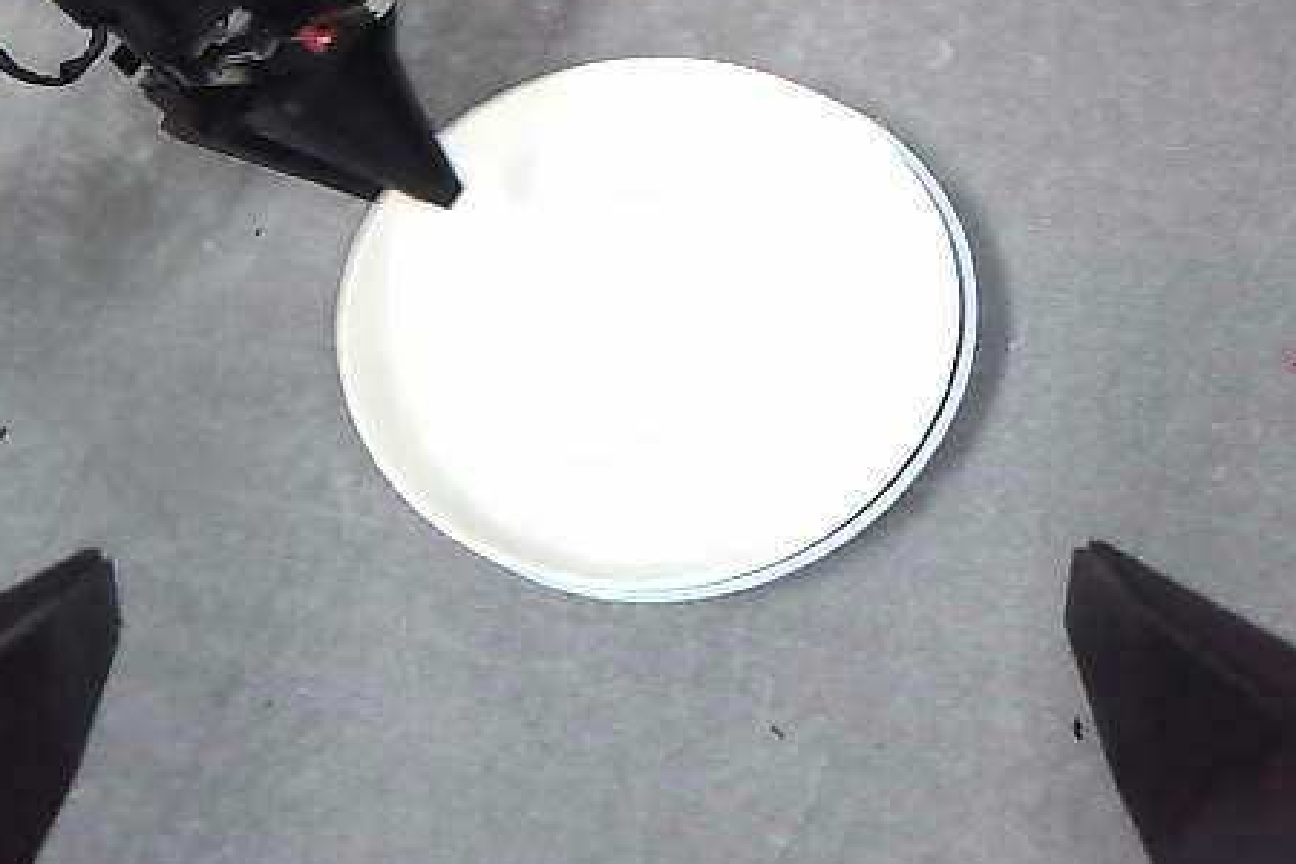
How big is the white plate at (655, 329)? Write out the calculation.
True size ≈ 21.5 cm
Opposite edges: (335, 329), (977, 329)
Apparent size = 977 - 335 = 642 px
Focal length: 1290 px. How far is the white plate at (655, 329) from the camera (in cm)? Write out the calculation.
Depth = focal length * true size / apparent size = 1290 * 21.5 / 642 = 43.2 cm
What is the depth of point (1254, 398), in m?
0.394
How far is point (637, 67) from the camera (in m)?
0.483
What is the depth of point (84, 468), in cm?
47.7
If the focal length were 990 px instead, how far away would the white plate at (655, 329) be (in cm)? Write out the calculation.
Depth = focal length * true size / apparent size = 990 * 21.5 / 642 = 33.2 cm
